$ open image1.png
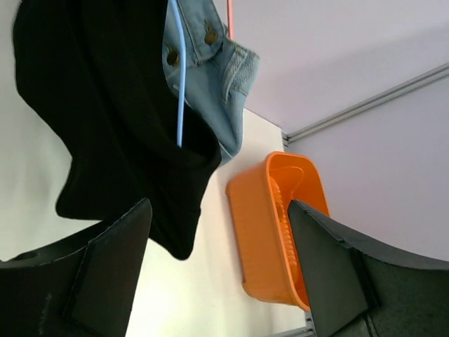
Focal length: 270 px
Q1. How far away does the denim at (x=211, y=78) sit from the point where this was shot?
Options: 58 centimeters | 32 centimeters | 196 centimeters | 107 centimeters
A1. 32 centimeters

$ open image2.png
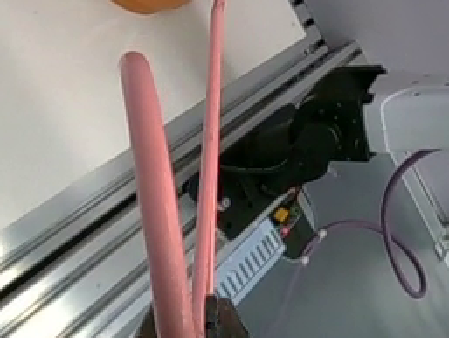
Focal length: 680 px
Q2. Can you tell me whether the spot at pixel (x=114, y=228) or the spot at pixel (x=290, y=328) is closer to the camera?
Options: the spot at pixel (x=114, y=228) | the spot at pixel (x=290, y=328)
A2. the spot at pixel (x=114, y=228)

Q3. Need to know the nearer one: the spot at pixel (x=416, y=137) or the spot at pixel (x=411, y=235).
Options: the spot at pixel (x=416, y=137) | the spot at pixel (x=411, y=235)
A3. the spot at pixel (x=416, y=137)

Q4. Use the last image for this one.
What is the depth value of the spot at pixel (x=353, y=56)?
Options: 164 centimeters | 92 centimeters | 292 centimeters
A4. 92 centimeters

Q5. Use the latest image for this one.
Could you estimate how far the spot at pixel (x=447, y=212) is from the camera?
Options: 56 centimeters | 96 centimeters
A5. 96 centimeters

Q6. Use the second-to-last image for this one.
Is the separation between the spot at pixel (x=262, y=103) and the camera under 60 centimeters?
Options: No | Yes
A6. No

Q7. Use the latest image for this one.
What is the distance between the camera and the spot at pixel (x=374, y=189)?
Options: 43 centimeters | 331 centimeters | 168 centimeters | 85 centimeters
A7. 85 centimeters

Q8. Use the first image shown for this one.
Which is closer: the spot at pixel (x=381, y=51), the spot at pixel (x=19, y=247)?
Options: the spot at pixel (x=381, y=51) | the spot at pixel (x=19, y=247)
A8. the spot at pixel (x=19, y=247)

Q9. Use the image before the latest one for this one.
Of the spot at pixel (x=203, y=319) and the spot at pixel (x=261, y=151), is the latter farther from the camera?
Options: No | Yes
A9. Yes

